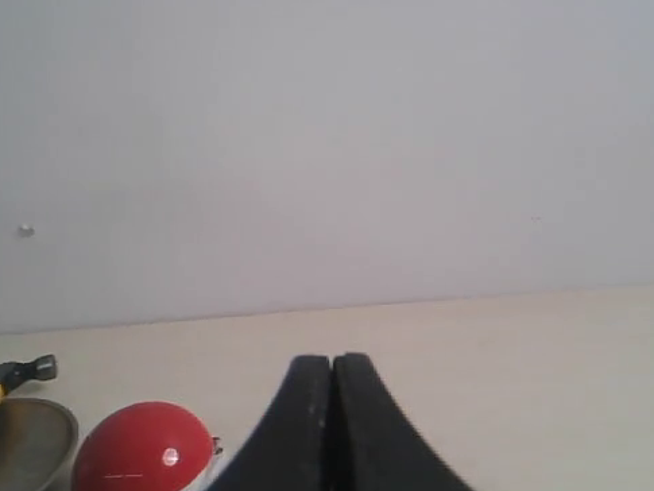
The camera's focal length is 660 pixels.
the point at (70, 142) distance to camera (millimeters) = 662
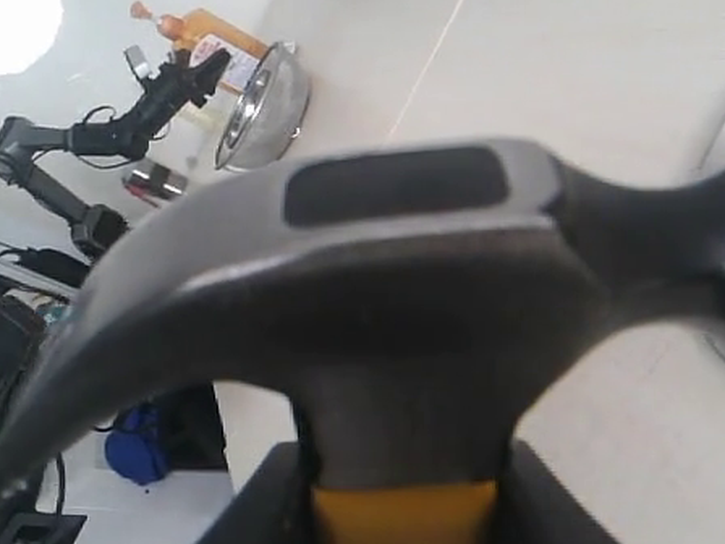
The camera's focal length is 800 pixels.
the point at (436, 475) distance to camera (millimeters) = 92
